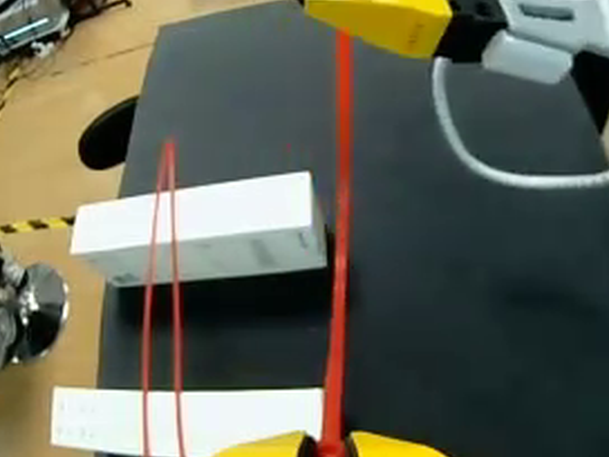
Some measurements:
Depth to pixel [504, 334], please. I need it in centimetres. 47.5 cm.
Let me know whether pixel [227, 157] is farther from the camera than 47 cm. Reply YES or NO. YES.
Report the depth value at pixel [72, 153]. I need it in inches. 73.0 in.
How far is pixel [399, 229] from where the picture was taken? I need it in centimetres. 55.7 cm.
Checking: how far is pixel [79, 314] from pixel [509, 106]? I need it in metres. 1.481 m.
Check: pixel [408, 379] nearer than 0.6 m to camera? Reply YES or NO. YES.
